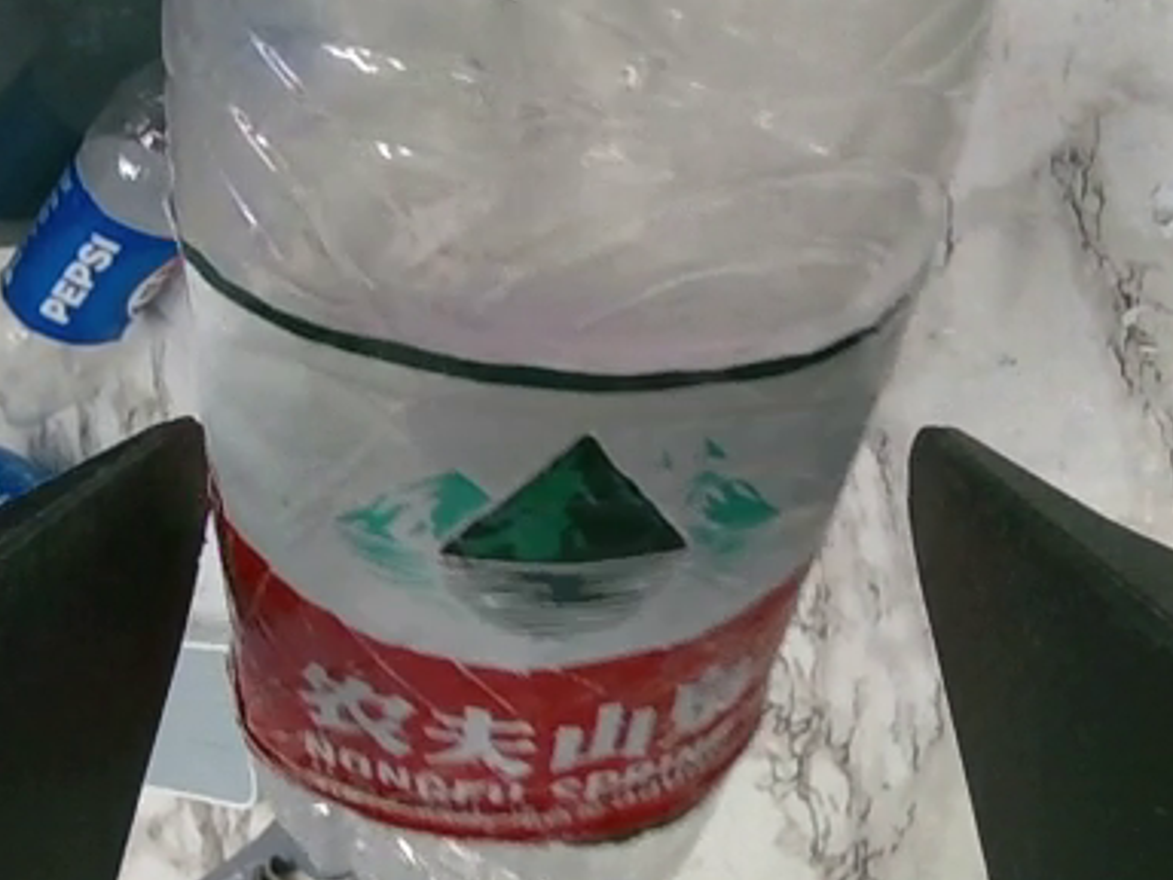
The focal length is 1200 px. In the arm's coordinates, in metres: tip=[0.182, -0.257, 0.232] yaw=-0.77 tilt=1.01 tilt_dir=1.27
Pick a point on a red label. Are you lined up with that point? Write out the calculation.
Red label: at (597, 750)
Going straight down, the gripper lands at: (557, 457)
Offset right in the picture ≈ 0.017 m
Offset up in the picture ≈ -0.028 m
Picture right, in the arm's axes = (cos(yaw), sin(yaw)) = (cos(-0.77), sin(-0.77)) = (0.718, -0.696)
Picture up, in the arm's axes = (-sin(yaw), cos(yaw)) = (0.696, 0.718)
Move = offset right × picture right + offset up × picture up = 0.017 × (0.718, -0.696) + (-0.028) × (0.696, 0.718) = (-0.007, -0.032) m
Goal = tip + move = (0.182, -0.257) + (-0.007, -0.032) = (0.175, -0.289) m
Distance to move = √((-0.007)² + (-0.032)²) = 0.033 m
Lined up (within 0.02 m)? 0.033 ≥ 0.02, so no
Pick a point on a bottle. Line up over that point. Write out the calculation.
Bottle: at (41, 328)
Going straight down, the gripper lands at: (557, 457)
Offset right in the picture ≈ -0.398 m
Offset up in the picture ≈ 0.003 m
Picture right, in the arm's axes = (cos(yaw), sin(yaw)) = (cos(-0.77), sin(-0.77)) = (0.718, -0.696)
Picture up, in the arm's axes = (-sin(yaw), cos(yaw)) = (0.696, 0.718)
Move = offset right × picture right + offset up × picture up = -0.398 × (0.718, -0.696) + 0.003 × (0.696, 0.718) = (-0.284, 0.279) m
Goal = tip + move = (0.182, -0.257) + (-0.284, 0.279) = (-0.102, 0.022) m
Distance to move = √((-0.284)² + 0.279²) = 0.398 m
Lined up already (within 0.02 m)? 0.398 ≥ 0.02, so no
